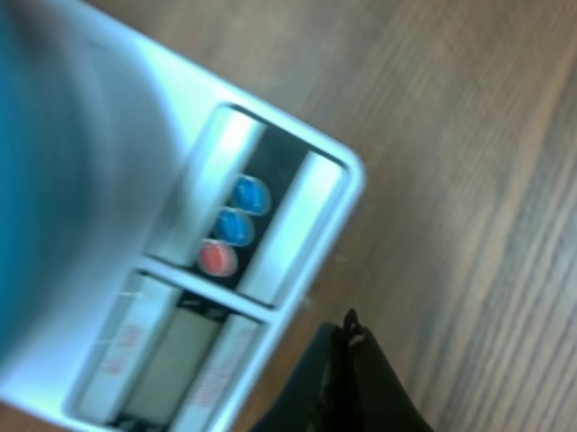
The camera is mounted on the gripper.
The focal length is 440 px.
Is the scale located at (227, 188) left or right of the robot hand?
left
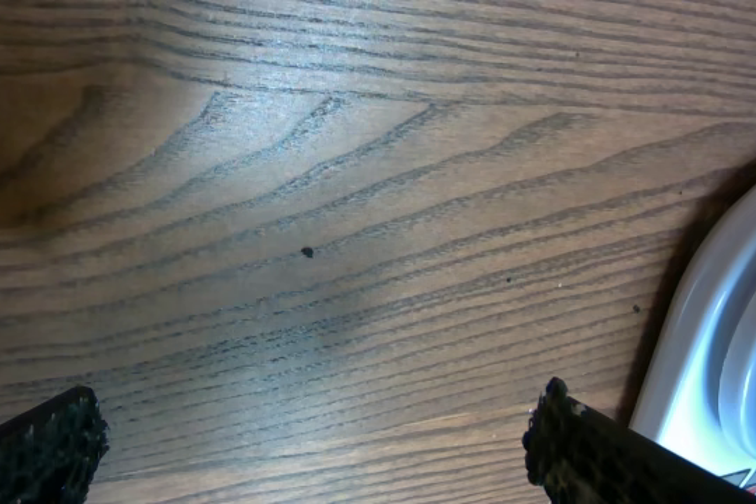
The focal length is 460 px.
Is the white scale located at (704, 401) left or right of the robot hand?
right
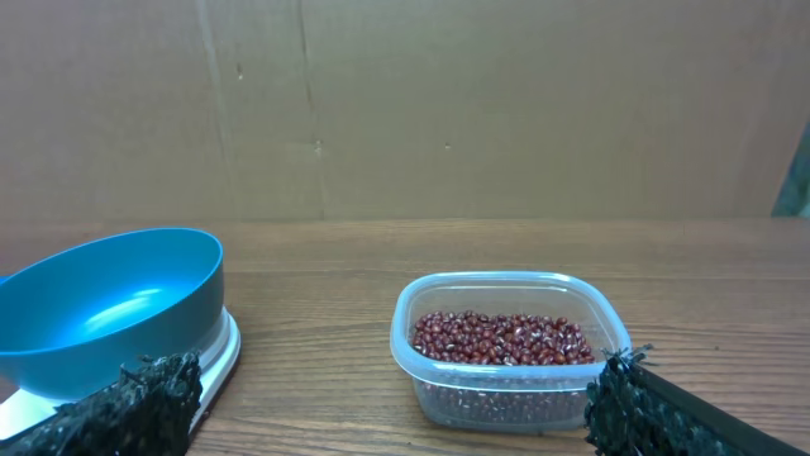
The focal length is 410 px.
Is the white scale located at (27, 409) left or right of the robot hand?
left
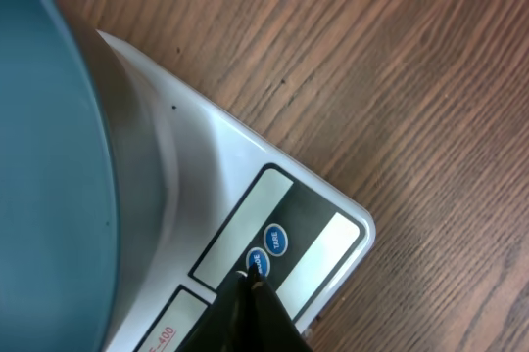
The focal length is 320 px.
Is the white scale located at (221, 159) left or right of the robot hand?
left
